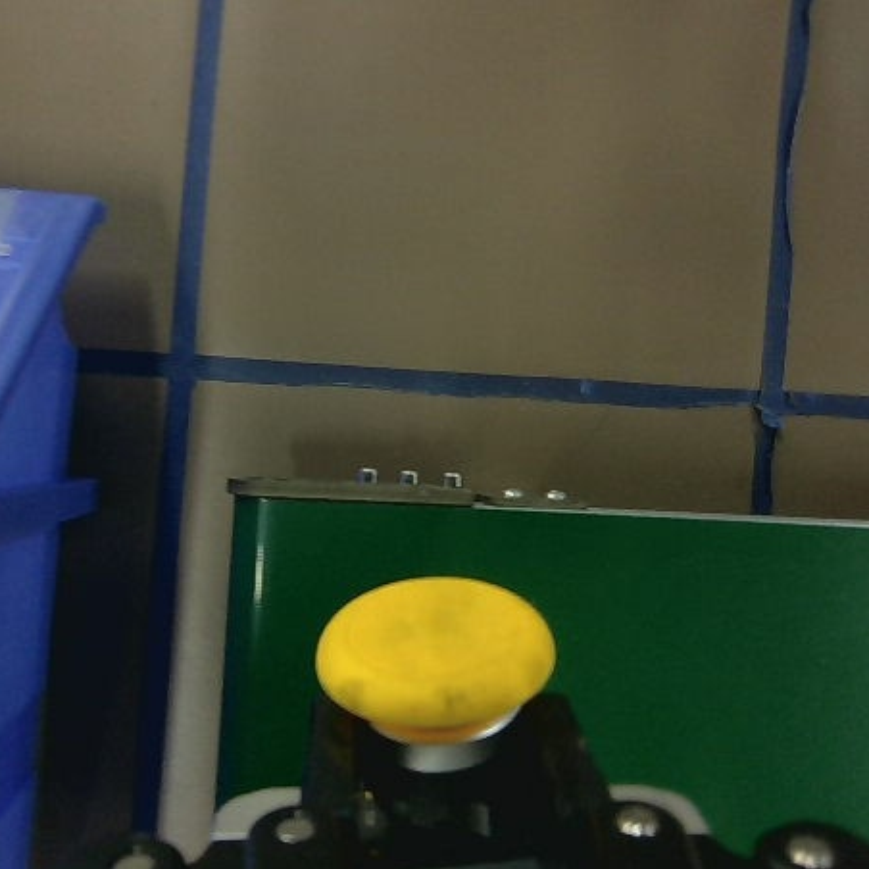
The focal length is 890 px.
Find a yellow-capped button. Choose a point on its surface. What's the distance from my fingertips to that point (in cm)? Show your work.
Where the fingertips would meet: at (437, 751), depth ~ 16.0 cm
Yellow-capped button: at (429, 658), depth ~ 15.2 cm
Forward = object depth - fingertip depth = 15.2 - 16.0 = -0.8 cm
Right of the fingertips ~ -0.2 cm
Down from the fingertips ~ -1.9 cm
Distance = sqrt(forward**2 + right**2 + down**2) = sqrt((-0.8)**2 + (-0.2)**2 + (-1.9)**2) = 2.1 cm
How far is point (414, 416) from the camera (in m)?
0.365
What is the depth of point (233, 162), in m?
0.363
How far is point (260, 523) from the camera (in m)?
0.292
